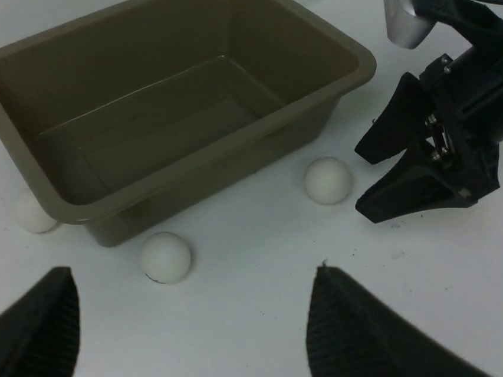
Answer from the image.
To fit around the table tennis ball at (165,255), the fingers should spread 4.0 cm.
